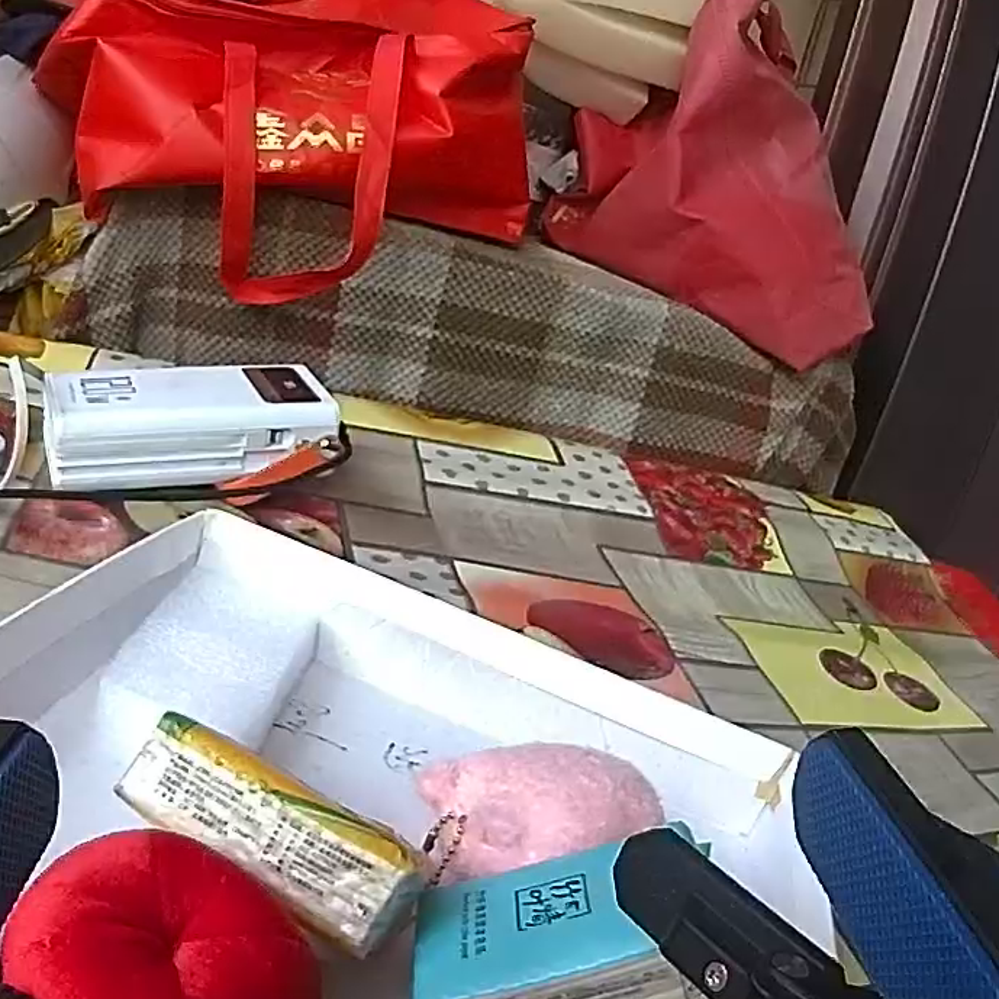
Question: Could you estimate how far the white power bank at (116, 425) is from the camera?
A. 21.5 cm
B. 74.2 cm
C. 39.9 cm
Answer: C

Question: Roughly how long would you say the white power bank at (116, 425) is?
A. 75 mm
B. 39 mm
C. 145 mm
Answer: C

